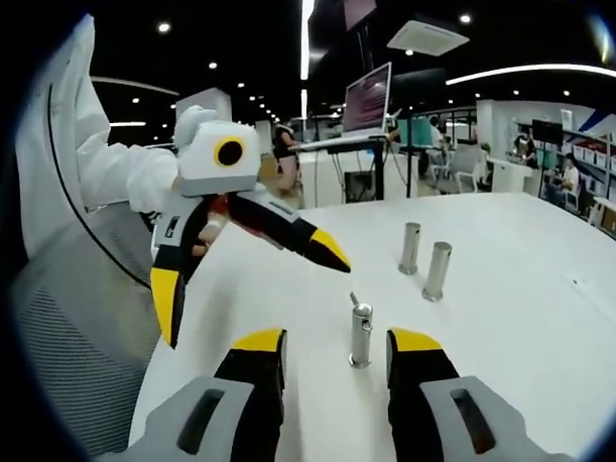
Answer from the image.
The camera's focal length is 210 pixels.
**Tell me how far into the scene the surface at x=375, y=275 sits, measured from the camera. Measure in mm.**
261 millimeters.

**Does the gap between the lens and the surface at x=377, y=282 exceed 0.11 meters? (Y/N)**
Y.

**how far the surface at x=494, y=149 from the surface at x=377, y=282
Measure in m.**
5.538 meters.

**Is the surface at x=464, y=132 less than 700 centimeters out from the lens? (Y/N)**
Y.

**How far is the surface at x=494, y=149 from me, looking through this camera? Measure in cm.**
328.4 centimeters.

